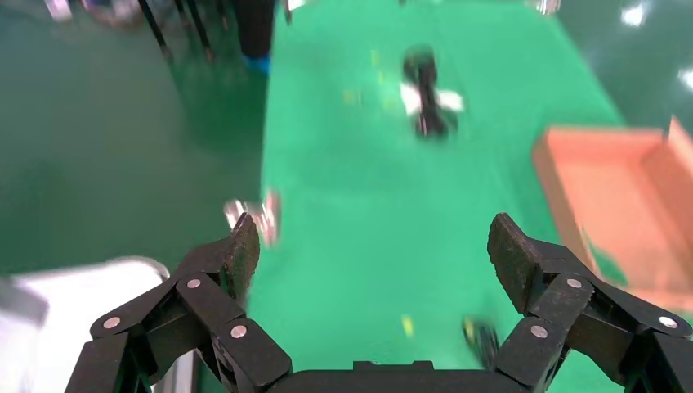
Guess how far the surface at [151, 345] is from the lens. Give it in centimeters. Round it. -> 9 cm
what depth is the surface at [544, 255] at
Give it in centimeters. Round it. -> 11 cm
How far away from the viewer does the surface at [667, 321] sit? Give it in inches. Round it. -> 3 in
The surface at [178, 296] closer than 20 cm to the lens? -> Yes
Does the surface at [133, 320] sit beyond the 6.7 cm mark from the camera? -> Yes
